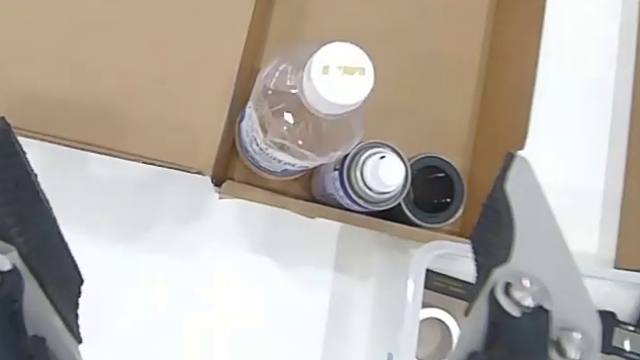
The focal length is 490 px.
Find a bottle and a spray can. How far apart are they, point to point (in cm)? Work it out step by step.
Bottle: at (274, 136), depth ≈ 27.6 cm
Spray can: at (373, 177), depth ≈ 29.9 cm
Difference across the image ≈ 6.6 cm
Depth difference = 29.9 − 27.6 = 2.3 cm
Total distance = √(difference across the image² + depth difference²) = √(6.6² + 2.3²) = 7.0 cm
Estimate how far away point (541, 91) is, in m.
0.439
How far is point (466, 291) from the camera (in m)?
0.393
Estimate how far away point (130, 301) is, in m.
0.361
